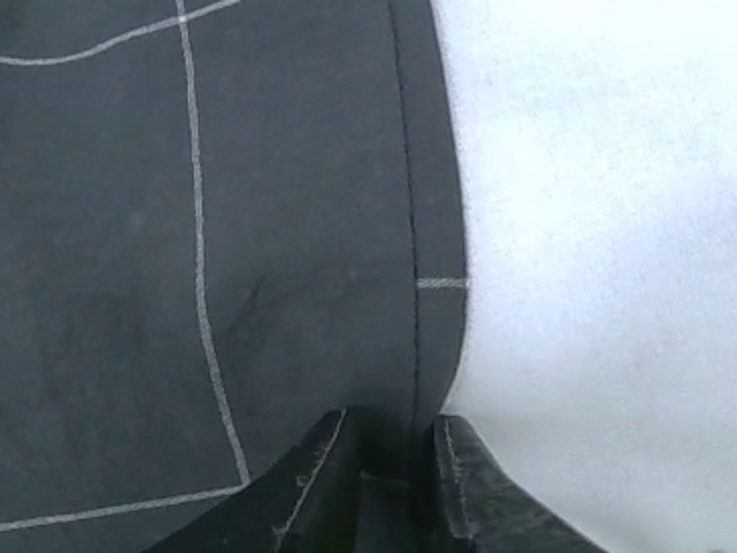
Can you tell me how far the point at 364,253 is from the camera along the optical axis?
0.477 ft

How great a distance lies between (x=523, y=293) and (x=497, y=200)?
0.018 metres

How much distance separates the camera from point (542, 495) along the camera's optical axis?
13.3 cm

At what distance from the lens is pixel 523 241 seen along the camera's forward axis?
137mm

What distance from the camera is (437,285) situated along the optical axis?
0.141 m

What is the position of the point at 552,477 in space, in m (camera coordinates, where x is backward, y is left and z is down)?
(-0.133, -0.032, 0.035)

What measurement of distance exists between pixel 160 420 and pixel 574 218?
8.8 cm

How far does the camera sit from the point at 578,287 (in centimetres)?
13.3

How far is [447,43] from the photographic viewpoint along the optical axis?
0.154m

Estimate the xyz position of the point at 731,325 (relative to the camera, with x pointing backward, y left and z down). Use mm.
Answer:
(-127, -61, 8)

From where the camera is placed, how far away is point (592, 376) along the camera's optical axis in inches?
5.16

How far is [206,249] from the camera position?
0.156 meters

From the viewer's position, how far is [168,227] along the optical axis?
16.1 centimetres

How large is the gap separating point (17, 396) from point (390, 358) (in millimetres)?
80

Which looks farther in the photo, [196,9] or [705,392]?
[196,9]

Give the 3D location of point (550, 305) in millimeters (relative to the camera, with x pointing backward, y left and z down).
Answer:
(-134, -31, 5)

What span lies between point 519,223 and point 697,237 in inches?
1.20

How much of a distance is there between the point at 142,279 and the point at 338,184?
0.044 m
